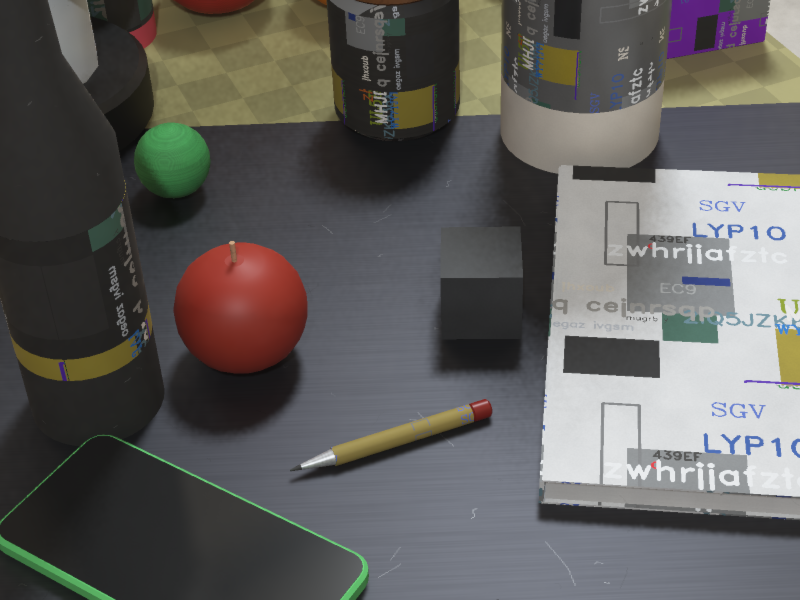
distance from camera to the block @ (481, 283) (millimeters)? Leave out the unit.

671

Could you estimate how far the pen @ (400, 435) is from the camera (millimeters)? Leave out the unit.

638

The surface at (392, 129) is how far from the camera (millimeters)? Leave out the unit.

807

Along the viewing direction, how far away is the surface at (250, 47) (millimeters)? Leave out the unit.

901

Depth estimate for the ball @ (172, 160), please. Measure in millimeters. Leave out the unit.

758

